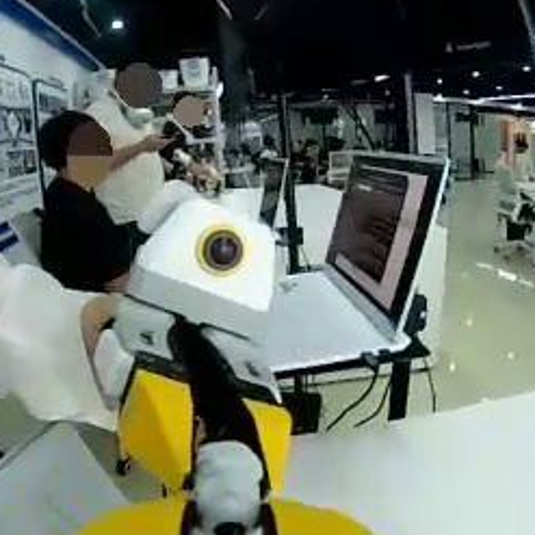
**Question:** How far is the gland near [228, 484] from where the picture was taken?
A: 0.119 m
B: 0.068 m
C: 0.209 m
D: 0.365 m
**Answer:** A: 0.119 m

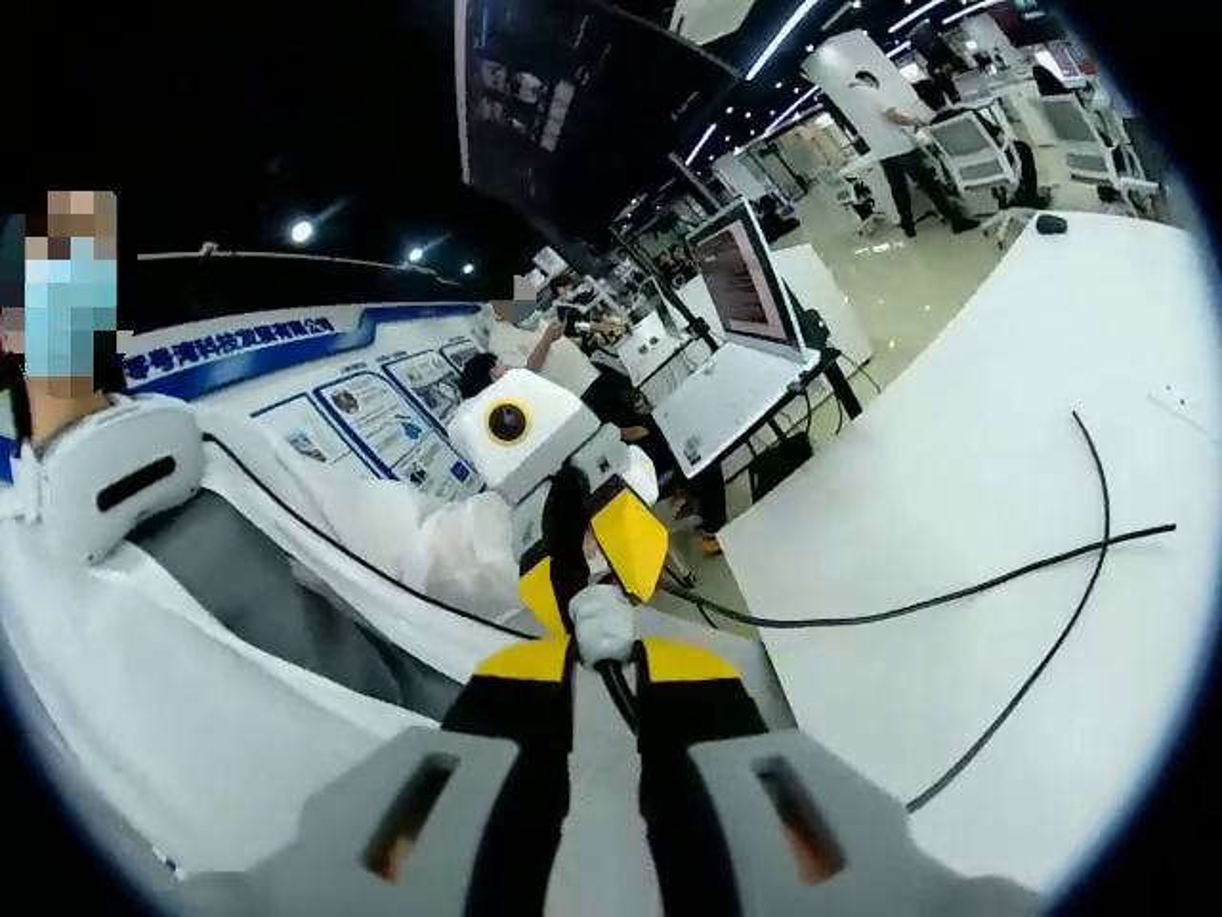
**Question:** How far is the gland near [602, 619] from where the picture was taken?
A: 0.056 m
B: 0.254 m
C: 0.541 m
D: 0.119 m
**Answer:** D: 0.119 m

